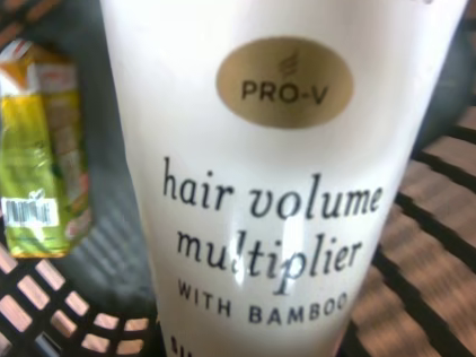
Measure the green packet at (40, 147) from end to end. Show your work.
Real span ≈ 13.9 cm
Edges: (33, 44), (48, 257)
Span in pixels = √((48 - 33)² + (257 - 44)²) = 214 px
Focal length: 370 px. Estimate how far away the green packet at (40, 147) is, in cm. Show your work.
Distance = focal length × real span / span in pixels = 370 × 13.9 / 214 = 24.0 cm
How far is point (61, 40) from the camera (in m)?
0.263
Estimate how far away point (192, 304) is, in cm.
6.0
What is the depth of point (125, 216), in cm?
30.4
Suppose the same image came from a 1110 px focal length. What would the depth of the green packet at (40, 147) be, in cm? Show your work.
Distance = focal length × real span / span in pixels = 1110 × 13.9 / 214 = 72.1 cm
